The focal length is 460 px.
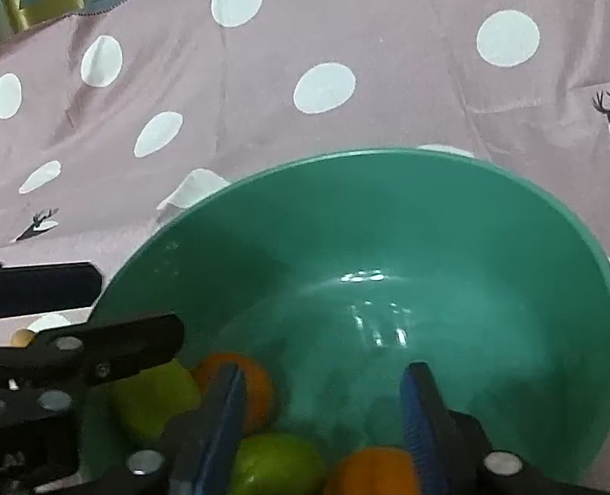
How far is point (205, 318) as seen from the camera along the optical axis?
0.240 m

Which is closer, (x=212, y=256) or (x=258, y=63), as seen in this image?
(x=212, y=256)

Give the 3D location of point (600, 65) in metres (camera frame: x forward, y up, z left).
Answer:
(0.342, 0.173, -0.272)

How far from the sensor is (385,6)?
464 millimetres

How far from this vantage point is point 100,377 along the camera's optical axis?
117mm

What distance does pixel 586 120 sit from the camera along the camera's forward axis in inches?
13.35

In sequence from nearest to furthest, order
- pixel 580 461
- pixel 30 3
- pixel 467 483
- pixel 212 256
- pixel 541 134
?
pixel 467 483
pixel 580 461
pixel 212 256
pixel 541 134
pixel 30 3

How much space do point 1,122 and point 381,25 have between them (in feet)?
1.869

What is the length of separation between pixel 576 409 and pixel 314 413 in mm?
117

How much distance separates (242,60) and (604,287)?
0.480 meters

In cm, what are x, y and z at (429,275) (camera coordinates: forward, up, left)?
(23.6, -1.5, -6.5)

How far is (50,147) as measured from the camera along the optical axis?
0.588 meters

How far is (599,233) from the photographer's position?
0.259 metres

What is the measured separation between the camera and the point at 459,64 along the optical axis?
1.378 ft

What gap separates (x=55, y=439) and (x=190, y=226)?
16.0 cm

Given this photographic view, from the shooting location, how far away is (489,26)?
0.410m

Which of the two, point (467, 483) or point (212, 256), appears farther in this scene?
point (212, 256)

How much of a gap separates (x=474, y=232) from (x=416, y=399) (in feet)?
0.431

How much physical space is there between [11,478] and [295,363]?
0.564ft

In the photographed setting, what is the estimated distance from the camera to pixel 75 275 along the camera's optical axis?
0.554 ft

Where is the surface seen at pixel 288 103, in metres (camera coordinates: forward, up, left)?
(0.481, 0.155, 0.019)

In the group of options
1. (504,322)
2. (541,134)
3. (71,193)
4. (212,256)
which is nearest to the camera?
(504,322)

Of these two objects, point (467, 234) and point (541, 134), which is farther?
point (541, 134)
